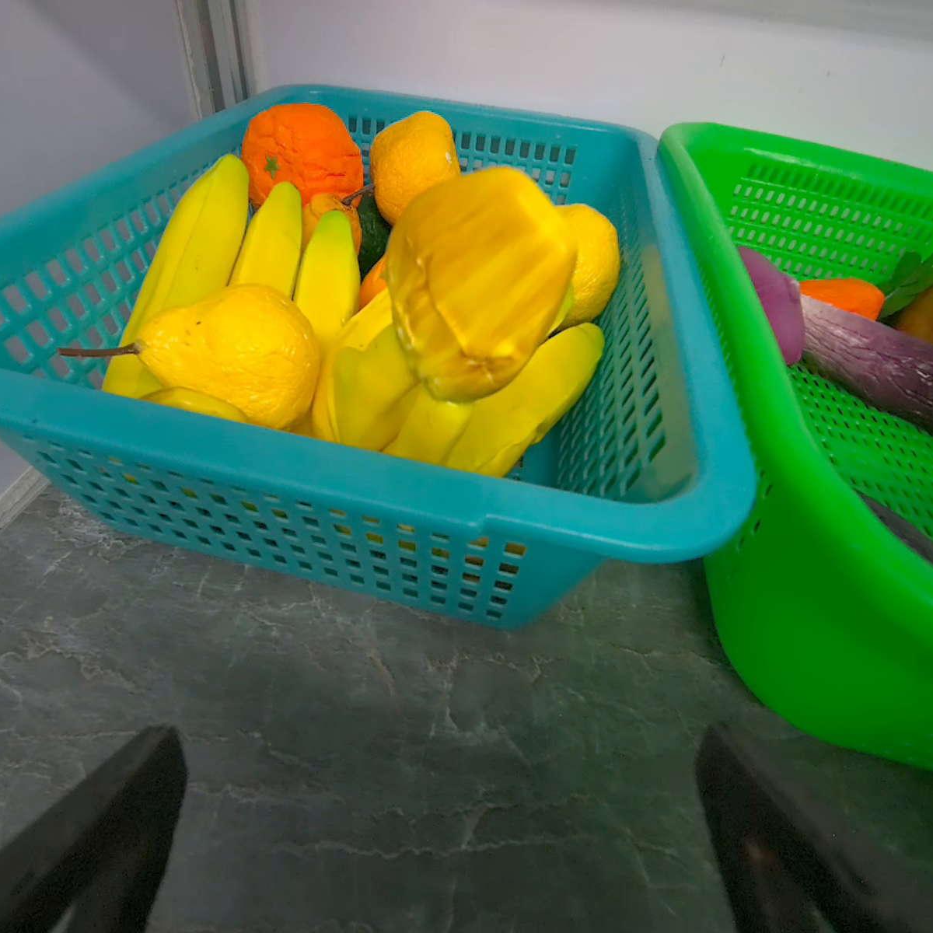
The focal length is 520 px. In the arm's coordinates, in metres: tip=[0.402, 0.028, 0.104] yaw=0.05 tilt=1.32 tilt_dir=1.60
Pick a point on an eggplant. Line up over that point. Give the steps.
Eggplant: at (900, 379)
Spot straight below the gripper: (404, 891)
Offset right in the image ≈ 0.270 m
Offset up in the image ≈ 0.205 m
Image right, in the arm's axes = (cos(yaw), sin(yaw)) = (cos(0.05), sin(0.05)) = (0.999, 0.050)
Image up, in the arm's axes = (-sin(yaw), cos(yaw)) = (-0.050, 0.999)
Move = offset right · image right + offset up · image up = 0.270 · (0.999, 0.050) + 0.205 · (-0.050, 0.999) = (0.259, 0.218) m
Goal = tip + move = (0.402, 0.028) + (0.259, 0.218) = (0.661, 0.246) m
Length of the move = √(0.259² + 0.218²) = 0.339 m
Lined up already (within 0.02 m)? 0.339 ≥ 0.02, so no
